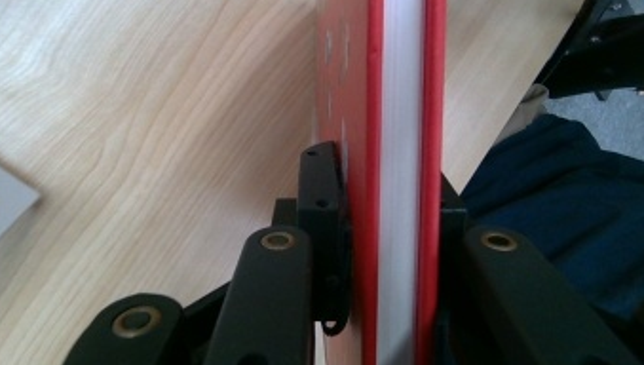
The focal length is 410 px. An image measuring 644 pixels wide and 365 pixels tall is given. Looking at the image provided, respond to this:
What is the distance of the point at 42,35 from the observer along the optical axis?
0.23 metres

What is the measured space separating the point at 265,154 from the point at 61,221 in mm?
134

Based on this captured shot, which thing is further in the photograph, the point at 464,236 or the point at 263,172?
the point at 263,172

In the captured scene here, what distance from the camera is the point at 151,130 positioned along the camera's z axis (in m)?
0.26

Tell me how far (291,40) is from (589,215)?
0.29m

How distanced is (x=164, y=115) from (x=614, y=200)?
1.248ft

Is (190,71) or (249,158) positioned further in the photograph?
(249,158)

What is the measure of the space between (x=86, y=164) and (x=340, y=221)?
221mm

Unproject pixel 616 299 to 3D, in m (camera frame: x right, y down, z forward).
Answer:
(0.221, 0.088, 0.310)

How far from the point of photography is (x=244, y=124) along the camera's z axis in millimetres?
285

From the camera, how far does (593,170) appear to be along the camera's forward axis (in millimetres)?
408

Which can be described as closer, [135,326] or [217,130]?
[135,326]

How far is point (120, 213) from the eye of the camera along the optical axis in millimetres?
263

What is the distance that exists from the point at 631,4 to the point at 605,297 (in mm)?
1559

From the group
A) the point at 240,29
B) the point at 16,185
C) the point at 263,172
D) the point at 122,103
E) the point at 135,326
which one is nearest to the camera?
the point at 135,326

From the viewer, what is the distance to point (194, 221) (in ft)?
0.93

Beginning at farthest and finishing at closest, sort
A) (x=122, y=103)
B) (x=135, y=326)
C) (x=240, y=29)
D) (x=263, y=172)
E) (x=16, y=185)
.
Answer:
(x=263, y=172) > (x=240, y=29) > (x=122, y=103) > (x=16, y=185) > (x=135, y=326)

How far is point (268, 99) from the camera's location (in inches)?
11.39

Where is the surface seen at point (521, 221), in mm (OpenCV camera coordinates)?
(181, 35, 376)

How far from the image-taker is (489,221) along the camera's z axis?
0.38 m

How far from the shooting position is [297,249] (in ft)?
0.25

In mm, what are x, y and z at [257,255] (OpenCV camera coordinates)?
(-11, 13, 73)

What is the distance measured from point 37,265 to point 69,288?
0.077ft
